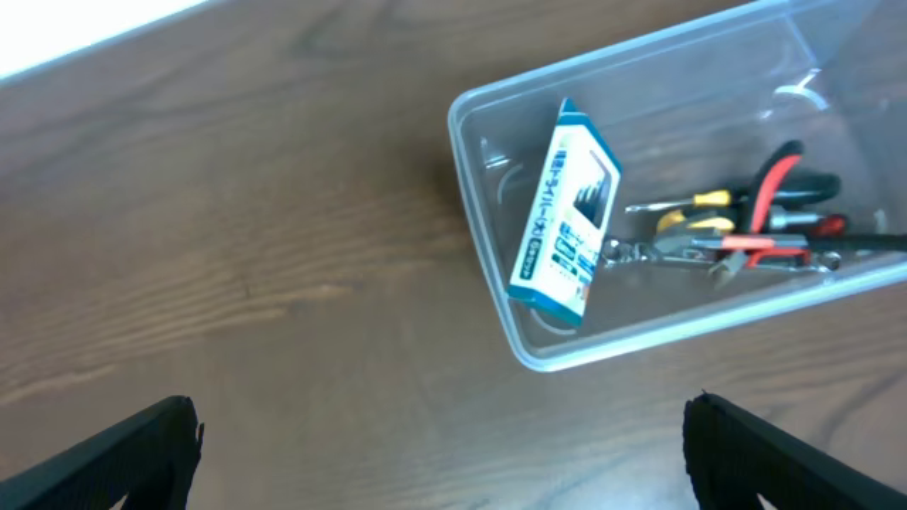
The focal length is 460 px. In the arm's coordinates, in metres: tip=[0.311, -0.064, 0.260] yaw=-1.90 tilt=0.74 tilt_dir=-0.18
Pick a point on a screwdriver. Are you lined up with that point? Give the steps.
Screwdriver: pixel (808, 189)
Where the gripper would land, going straight down: (501, 392)
Offset right in the image: about 0.226 m
Offset up in the image: about 0.143 m
Image right, in the arm's axes = (cos(yaw), sin(yaw)) = (cos(-1.90), sin(-1.90)) = (-0.323, -0.946)
Image up, in the arm's axes = (-sin(yaw), cos(yaw)) = (0.946, -0.323)
Move = offset right * image right + offset up * image up = 0.226 * (-0.323, -0.946) + 0.143 * (0.946, -0.323) = (0.062, -0.260) m
Goal = tip + move = (0.311, -0.064) + (0.062, -0.260) = (0.373, -0.324) m
Distance to move = sqrt(0.062^2 + (-0.260)^2) = 0.267 m
Lined up (within 0.02 m)? 0.267 >= 0.02, so no
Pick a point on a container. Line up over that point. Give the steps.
Container: pixel (775, 71)
Where the gripper would land, going straight down: (501, 392)
Offset right in the image: about 0.227 m
Offset up in the image: about 0.250 m
Image right, in the arm's axes = (cos(yaw), sin(yaw)) = (cos(-1.90), sin(-1.90)) = (-0.323, -0.946)
Image up, in the arm's axes = (-sin(yaw), cos(yaw)) = (0.946, -0.323)
Move = offset right * image right + offset up * image up = 0.227 * (-0.323, -0.946) + 0.250 * (0.946, -0.323) = (0.163, -0.295) m
Goal = tip + move = (0.311, -0.064) + (0.163, -0.295) = (0.474, -0.359) m
Distance to move = sqrt(0.163^2 + (-0.295)^2) = 0.337 m
Lined up before the move (within 0.02 m)? 0.337 >= 0.02, so no
